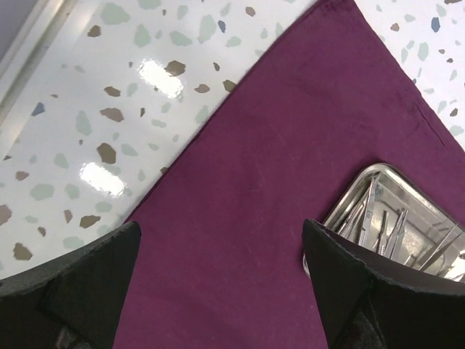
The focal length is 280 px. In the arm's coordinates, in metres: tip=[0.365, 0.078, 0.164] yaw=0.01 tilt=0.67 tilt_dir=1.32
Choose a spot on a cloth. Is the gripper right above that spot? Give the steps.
Cloth: pixel (327, 107)
Spot straight below the gripper: (198, 172)
Offset right in the image ≈ 0.143 m
Offset up in the image ≈ 0.069 m
Image right, in the arm's axes = (cos(yaw), sin(yaw)) = (cos(0.01), sin(0.01)) = (1.000, 0.010)
Image up, in the arm's axes = (-sin(yaw), cos(yaw)) = (-0.010, 1.000)
Move = offset right × image right + offset up × image up = 0.143 × (1.000, 0.010) + 0.069 × (-0.010, 1.000) = (0.142, 0.070) m
Goal = tip + move = (0.365, 0.078) + (0.142, 0.070) = (0.507, 0.148) m
Distance to move = √(0.142² + 0.070²) = 0.158 m
Lined up (within 0.02 m)? 0.158 ≥ 0.02, so no
